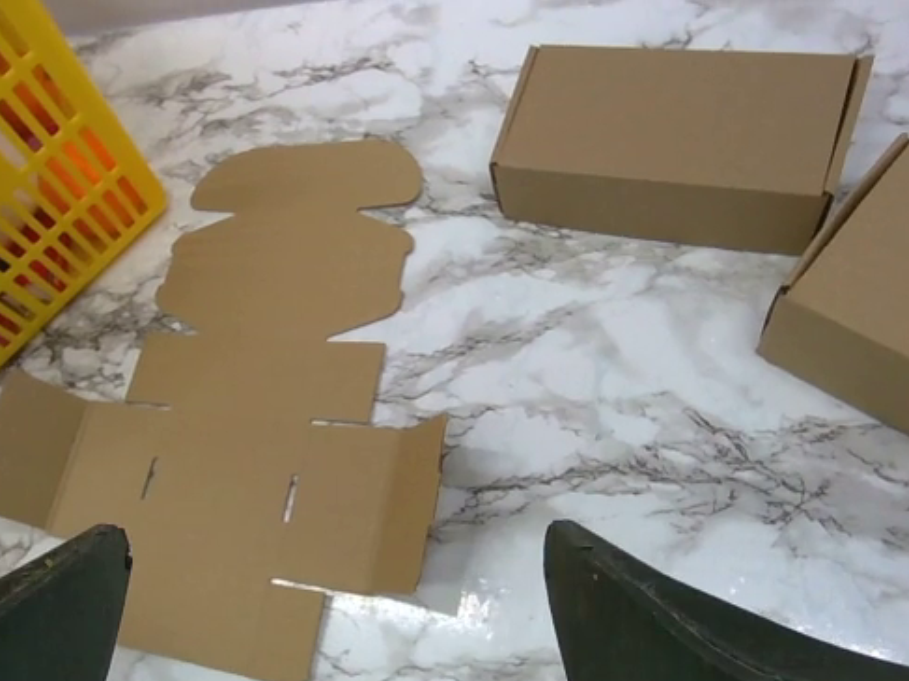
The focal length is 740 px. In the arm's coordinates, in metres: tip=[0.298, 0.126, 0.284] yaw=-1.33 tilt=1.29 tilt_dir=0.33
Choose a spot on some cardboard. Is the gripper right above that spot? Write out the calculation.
Cardboard: pixel (715, 150)
Spot straight below the gripper: (509, 672)
Gap right in the picture ≈ 0.143 m
Gap up in the picture ≈ 0.257 m
Picture right, in the arm's axes = (cos(yaw), sin(yaw)) = (cos(-1.33), sin(-1.33)) = (0.238, -0.971)
Picture up, in the arm's axes = (-sin(yaw), cos(yaw)) = (0.971, 0.238)
Move = gap right * picture right + gap up * picture up = 0.143 * (0.238, -0.971) + 0.257 * (0.971, 0.238) = (0.284, -0.078) m
Target = tip + move = (0.298, 0.126) + (0.284, -0.078) = (0.582, 0.048) m
Length of the move = sqrt(0.284^2 + (-0.078)^2) = 0.295 m
Lined up (within 0.02 m)? 0.295 >= 0.02, so no
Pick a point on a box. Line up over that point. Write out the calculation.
Box: pixel (861, 319)
Spot straight below the gripper: (509, 672)
Gap right in the picture ≈ 0.181 m
Gap up in the picture ≈ 0.139 m
Picture right, in the arm's axes = (cos(yaw), sin(yaw)) = (cos(-1.33), sin(-1.33)) = (0.238, -0.971)
Picture up, in the arm's axes = (-sin(yaw), cos(yaw)) = (0.971, 0.238)
Move = gap right * picture right + gap up * picture up = 0.181 * (0.238, -0.971) + 0.139 * (0.971, 0.238) = (0.178, -0.143) m
Target = tip + move = (0.298, 0.126) + (0.178, -0.143) = (0.476, -0.017) m
Length of the move = sqrt(0.178^2 + (-0.143)^2) = 0.228 m
Lined up to begin with (within 0.02 m)? 0.228 >= 0.02, so no
